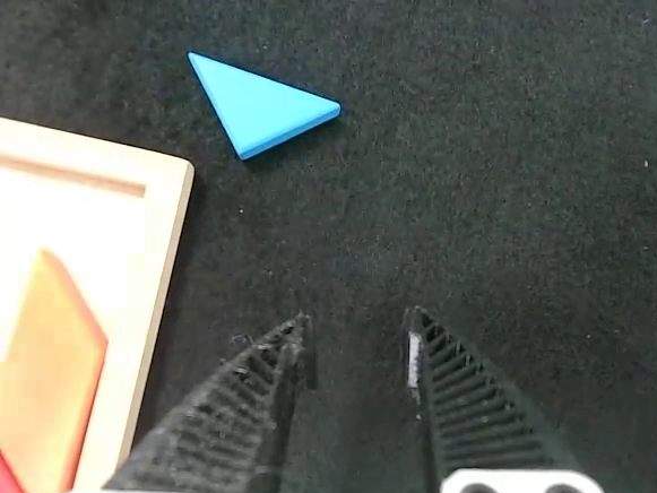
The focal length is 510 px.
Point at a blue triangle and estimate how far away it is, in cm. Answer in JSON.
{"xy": [261, 104], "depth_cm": 15.4}
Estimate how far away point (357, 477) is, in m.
0.15
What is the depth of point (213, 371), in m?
0.15
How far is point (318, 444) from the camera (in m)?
0.15
